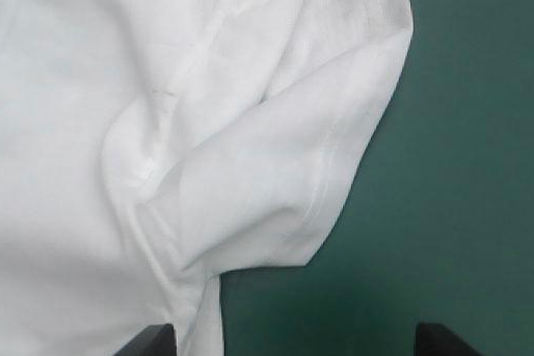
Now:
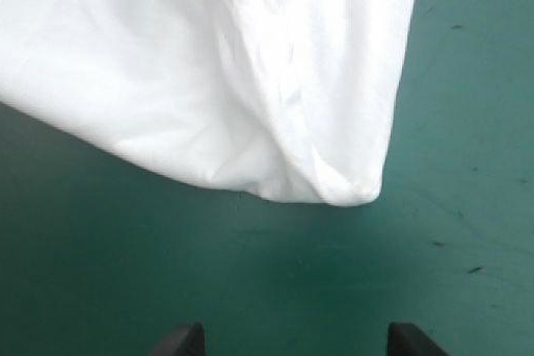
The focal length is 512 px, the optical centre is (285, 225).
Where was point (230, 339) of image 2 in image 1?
out of view
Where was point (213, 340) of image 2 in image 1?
out of view
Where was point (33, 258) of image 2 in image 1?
out of view
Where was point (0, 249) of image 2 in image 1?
out of view
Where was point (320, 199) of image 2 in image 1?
out of view
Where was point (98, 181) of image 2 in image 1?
out of view
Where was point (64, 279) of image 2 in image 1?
out of view
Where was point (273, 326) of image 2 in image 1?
out of view
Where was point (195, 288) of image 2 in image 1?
out of view
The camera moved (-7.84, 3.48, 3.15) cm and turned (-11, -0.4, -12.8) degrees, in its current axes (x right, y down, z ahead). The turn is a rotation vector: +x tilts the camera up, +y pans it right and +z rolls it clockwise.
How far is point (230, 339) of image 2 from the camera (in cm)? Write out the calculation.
Same point in image 1: out of view, so can't triangulate
Depth by eye: about 23.9 cm
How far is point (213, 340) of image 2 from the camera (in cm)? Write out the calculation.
Same point in image 1: out of view, so can't triangulate
Depth by eye: about 24.0 cm
